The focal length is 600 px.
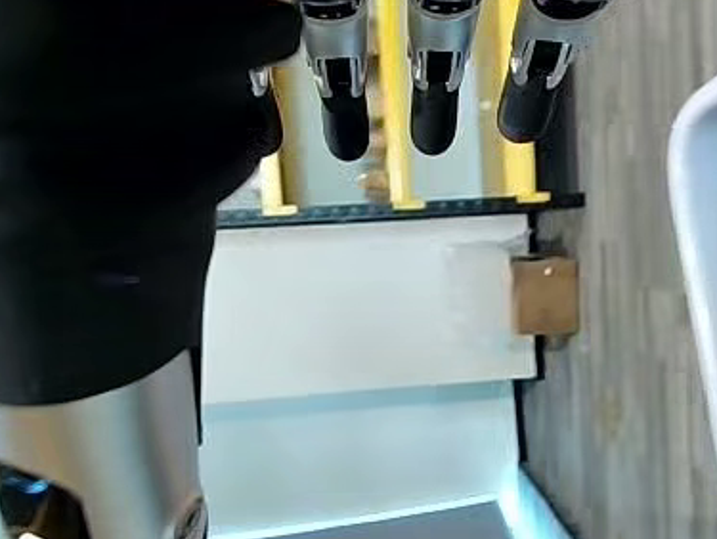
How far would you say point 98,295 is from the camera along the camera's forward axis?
0.243 feet

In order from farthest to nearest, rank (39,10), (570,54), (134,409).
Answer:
(570,54) > (134,409) > (39,10)

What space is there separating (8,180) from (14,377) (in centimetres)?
2.8

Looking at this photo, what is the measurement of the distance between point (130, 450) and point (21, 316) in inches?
1.10

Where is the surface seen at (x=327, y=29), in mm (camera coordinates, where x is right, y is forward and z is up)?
(-8, 155, 62)

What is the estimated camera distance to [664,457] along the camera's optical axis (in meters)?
1.245

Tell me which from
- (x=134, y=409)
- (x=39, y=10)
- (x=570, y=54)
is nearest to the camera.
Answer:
(x=39, y=10)

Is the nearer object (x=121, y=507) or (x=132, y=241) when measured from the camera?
(x=132, y=241)

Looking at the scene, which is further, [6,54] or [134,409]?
[134,409]

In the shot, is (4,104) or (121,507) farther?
(121,507)

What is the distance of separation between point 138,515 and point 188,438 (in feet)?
0.044

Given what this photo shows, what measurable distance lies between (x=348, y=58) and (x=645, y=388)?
1.342m

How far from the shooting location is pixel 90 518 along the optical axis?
0.314 feet

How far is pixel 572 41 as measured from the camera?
0.147 meters

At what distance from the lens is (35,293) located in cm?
7.1

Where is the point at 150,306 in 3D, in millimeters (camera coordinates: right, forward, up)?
(-26, 79, -5)

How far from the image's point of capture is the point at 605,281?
1453 mm

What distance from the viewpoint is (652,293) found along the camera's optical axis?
125.4 centimetres

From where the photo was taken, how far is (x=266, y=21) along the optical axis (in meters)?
0.066

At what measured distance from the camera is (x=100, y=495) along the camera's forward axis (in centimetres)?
9.3

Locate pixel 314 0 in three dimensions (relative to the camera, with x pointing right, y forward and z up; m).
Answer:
(-0.010, 0.143, 0.064)

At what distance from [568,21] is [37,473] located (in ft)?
0.451

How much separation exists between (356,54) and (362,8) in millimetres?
17
